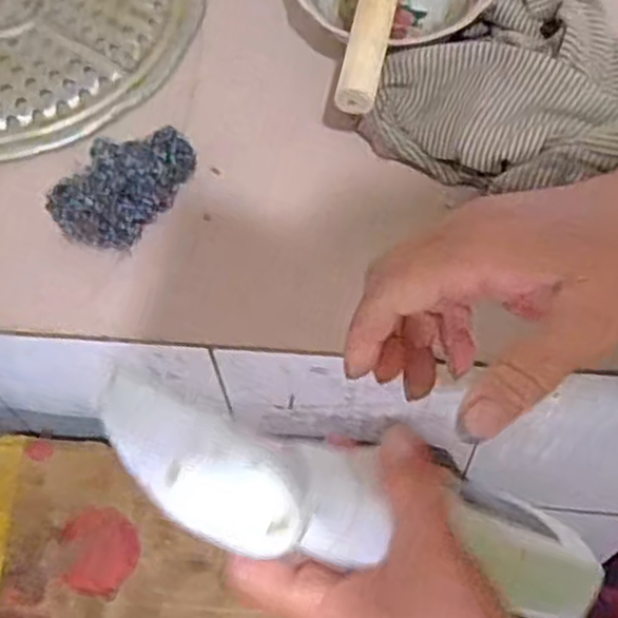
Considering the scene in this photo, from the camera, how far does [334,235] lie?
58.6cm

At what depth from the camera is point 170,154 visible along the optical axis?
556 mm

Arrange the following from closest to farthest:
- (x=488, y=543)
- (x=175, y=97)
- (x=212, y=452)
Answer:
(x=212, y=452), (x=488, y=543), (x=175, y=97)

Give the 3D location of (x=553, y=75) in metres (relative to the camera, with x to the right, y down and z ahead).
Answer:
(0.164, -0.155, 0.540)

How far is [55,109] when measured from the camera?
626 millimetres

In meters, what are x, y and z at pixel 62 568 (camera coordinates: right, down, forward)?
(-0.195, 0.207, 0.608)

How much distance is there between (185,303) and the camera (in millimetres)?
556

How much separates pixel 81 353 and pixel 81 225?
9.0 centimetres

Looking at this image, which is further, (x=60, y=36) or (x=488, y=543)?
(x=60, y=36)

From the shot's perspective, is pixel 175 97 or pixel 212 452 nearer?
pixel 212 452

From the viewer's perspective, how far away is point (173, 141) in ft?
1.841

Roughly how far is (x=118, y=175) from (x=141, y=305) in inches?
3.48

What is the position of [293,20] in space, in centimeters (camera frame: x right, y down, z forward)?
(-1.2, -23.3, 66.3)

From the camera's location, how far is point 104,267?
560 mm

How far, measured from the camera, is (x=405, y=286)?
28.5 cm

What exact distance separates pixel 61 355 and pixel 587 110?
0.402 metres

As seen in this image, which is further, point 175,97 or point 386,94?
point 175,97

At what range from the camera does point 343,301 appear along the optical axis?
548 millimetres

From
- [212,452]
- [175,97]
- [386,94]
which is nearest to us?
[212,452]

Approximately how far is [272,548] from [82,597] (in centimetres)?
44.1

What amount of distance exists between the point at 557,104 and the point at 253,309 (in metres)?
0.248

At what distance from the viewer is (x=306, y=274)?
57.2cm
